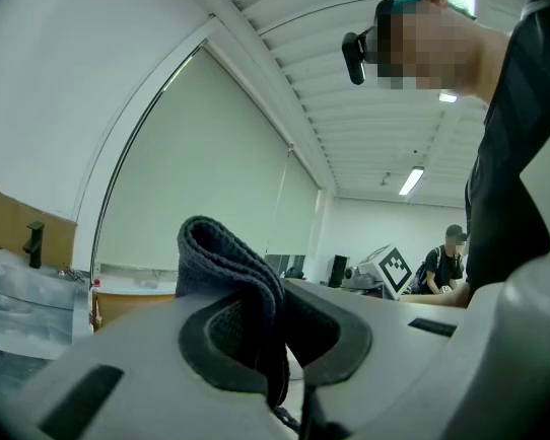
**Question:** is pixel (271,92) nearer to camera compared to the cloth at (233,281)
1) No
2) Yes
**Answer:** 1) No

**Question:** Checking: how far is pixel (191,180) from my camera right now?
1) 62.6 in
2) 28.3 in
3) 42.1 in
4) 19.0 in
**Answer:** 3) 42.1 in

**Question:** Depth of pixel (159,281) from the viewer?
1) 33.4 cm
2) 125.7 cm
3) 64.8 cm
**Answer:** 2) 125.7 cm

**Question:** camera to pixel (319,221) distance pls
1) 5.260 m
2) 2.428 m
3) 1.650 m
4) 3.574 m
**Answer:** 4) 3.574 m

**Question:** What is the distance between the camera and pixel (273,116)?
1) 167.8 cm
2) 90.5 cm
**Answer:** 1) 167.8 cm

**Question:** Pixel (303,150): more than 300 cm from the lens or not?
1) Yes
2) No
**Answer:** 2) No

